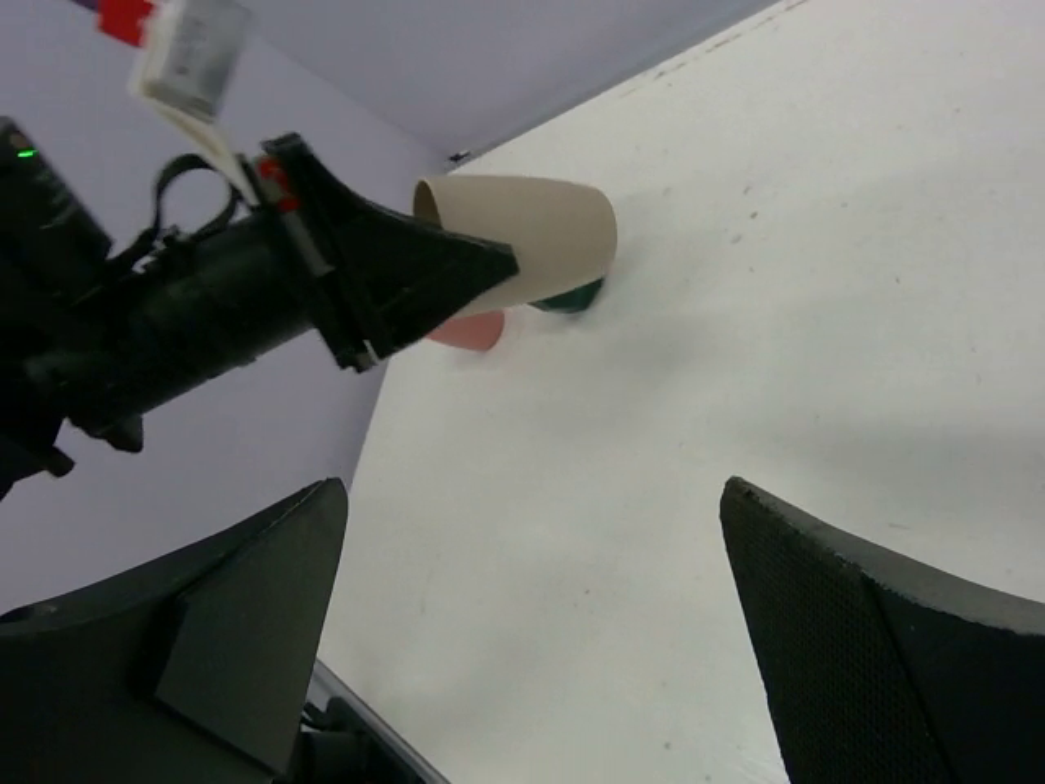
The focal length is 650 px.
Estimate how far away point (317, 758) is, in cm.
58.0
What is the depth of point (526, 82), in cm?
78.6
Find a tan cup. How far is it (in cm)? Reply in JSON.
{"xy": [557, 224], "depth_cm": 34.0}
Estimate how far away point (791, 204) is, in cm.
45.9
